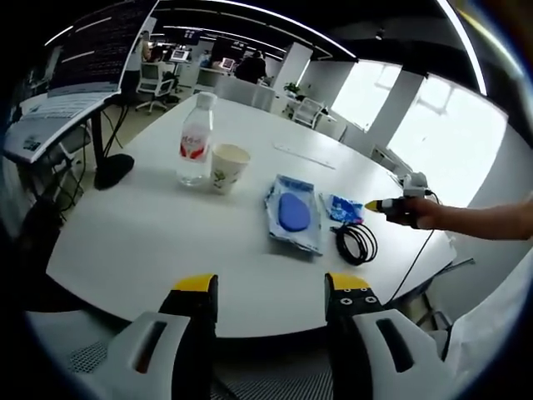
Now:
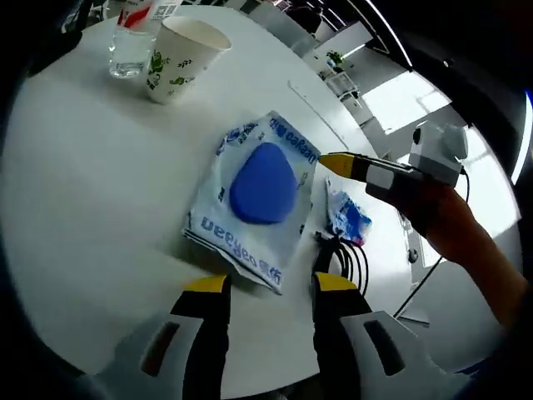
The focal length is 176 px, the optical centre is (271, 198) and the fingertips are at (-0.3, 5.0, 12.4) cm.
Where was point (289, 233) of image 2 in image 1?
[314, 230]
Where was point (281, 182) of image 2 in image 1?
[300, 209]
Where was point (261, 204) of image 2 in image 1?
[296, 222]
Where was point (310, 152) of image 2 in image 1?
[307, 187]
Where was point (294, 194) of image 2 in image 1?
[309, 212]
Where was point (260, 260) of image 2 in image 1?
[306, 243]
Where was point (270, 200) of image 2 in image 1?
[299, 219]
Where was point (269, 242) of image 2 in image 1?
[307, 236]
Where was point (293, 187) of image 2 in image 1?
[307, 208]
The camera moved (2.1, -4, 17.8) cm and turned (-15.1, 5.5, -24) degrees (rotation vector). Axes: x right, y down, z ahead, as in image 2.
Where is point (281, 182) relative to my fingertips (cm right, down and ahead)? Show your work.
Same point in image 1: (300, 209)
Lens distortion: small
Without the rotation = (300, 209) rotated by (15.1, -5.5, 24) degrees = (286, 171)
Disparity in y = 171 - 182 = -11 px
Pixels from centre = 171 - 198 = -27 px
Depth = (focal length * move down - pixels from centre * move ahead) / disparity = (176 * (-4) - (-27) * 17.8) / (-11) = (-704 - (-480.6)) / (-11) = -223.4 / (-11) = 20.3 cm
Right of the camera = (x - centre x) * depth / focal length = (281 - 271) * 20.3 / 176 = 1.2 cm
Down from the camera = (y - centre y) * depth / focal length = (182 - 198) * 20.3 / 176 = -1.8 cm
Offset = (right, down, depth) - fingertips = (1.2, -1.8, 20.3) - (-0.3, 5.0, 12.4) = (1.5, -6.8, 7.9) cm
Between the fingers? no
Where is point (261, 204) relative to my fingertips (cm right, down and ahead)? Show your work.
Same point in image 1: (296, 222)
Lens distortion: small
Without the rotation = (296, 222) rotated by (15.1, -5.5, 24) degrees = (277, 181)
Disparity in y = 181 - 204 = -23 px
Pixels from centre = 181 - 198 = -17 px
Depth = (focal length * move down - pixels from centre * move ahead) / disparity = (176 * (-4) - (-17) * 17.8) / (-23) = (-704 - (-302.6)) / (-23) = -401.4 / (-23) = 17.5 cm
Right of the camera = (x - centre x) * depth / focal length = (261 - 271) * 17.5 / 176 = -1.0 cm
Down from the camera = (y - centre y) * depth / focal length = (204 - 198) * 17.5 / 176 = 0.6 cm
Offset = (right, down, depth) - fingertips = (-1.0, 0.6, 17.5) - (-0.3, 5.0, 12.4) = (-0.7, -4.4, 5.1) cm
Between the fingers? no
